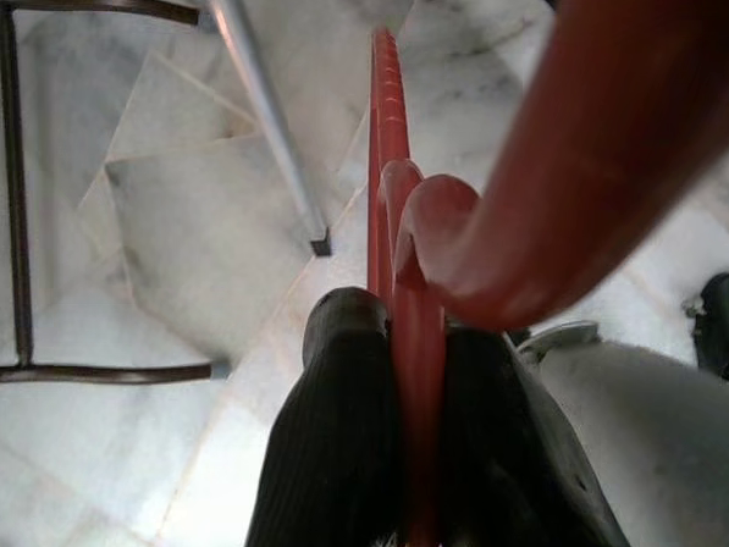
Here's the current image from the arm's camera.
What's the camera's distance to point x=702, y=359? I need it in centimetres. Answer: 59.7
For my depth test, please say which of point x=37, y=541 and point x=724, y=358 is the farther object. Answer: point x=37, y=541
What's the range from the camera to point x=354, y=393? I need it in centimetres. Answer: 6.2
What's the distance to point x=109, y=379 from the camera position? I need it in centimetres. Answer: 59.8
Between point x=354, y=393 and point x=724, y=358, how far is it? I need it in centimetres. Answer: 67.9
i need the depth for point x=147, y=131
I need it in centimetres. Answer: 68.9
Give me the range from the camera to point x=259, y=393. I need it in centimetres. Answer: 68.8
